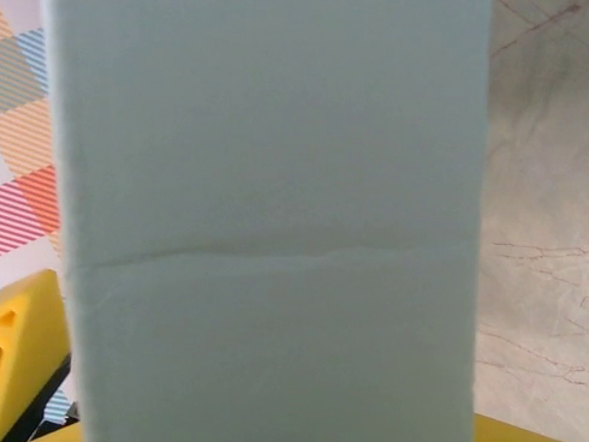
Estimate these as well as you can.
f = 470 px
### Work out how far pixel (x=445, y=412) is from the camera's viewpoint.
About 5.2 centimetres

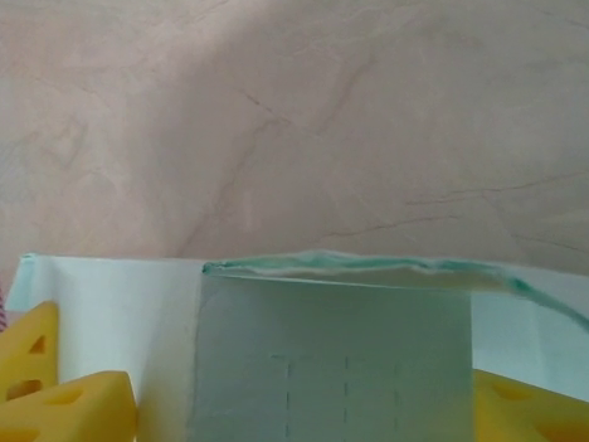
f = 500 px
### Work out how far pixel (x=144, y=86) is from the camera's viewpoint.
About 30.1 centimetres

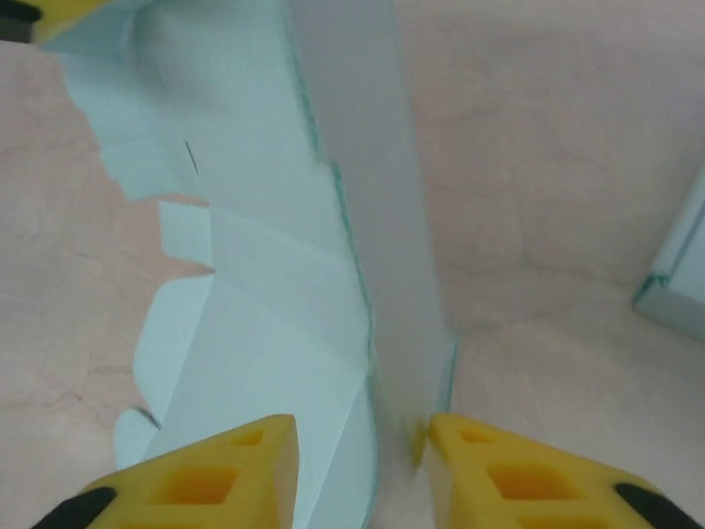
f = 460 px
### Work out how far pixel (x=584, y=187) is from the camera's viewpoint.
About 26.6 centimetres

